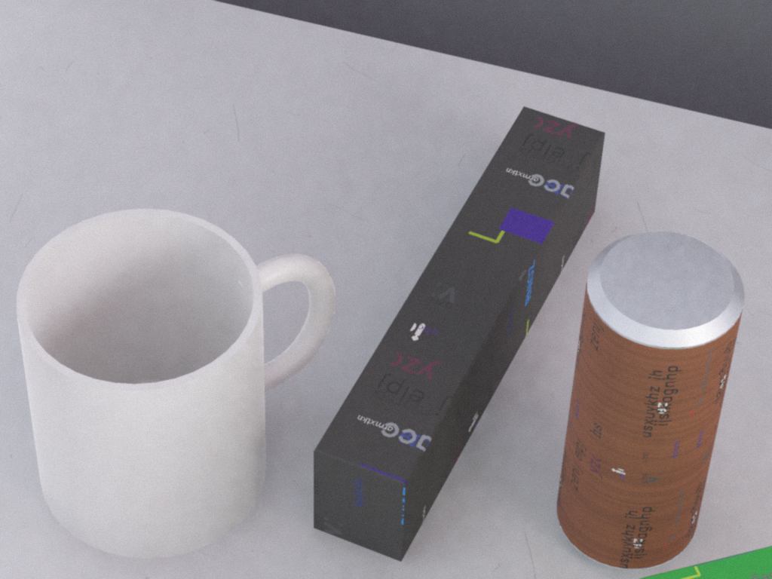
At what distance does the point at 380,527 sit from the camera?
0.838 metres

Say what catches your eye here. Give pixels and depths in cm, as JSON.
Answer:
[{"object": "can", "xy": [647, 396], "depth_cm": 77.0}]

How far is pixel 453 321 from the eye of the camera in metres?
0.865

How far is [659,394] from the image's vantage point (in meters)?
0.768

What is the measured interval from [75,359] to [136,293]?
0.036 m

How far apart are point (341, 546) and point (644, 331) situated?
165mm

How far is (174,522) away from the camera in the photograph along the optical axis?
833 mm

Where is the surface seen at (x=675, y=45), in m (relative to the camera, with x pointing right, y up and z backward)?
(0.133, 0.112, -1.051)

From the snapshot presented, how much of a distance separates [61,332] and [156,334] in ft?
0.141

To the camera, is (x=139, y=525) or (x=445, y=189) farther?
(x=445, y=189)

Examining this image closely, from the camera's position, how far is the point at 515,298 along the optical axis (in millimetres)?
881

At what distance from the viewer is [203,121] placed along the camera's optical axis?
1.005 meters

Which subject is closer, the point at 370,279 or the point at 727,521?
the point at 727,521

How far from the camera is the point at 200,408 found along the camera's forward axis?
2.599 feet

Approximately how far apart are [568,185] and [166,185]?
17.8 centimetres

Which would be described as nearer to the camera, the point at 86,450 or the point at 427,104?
the point at 86,450

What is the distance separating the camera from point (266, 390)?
2.871 feet

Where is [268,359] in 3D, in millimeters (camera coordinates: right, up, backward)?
(-47, -28, -913)
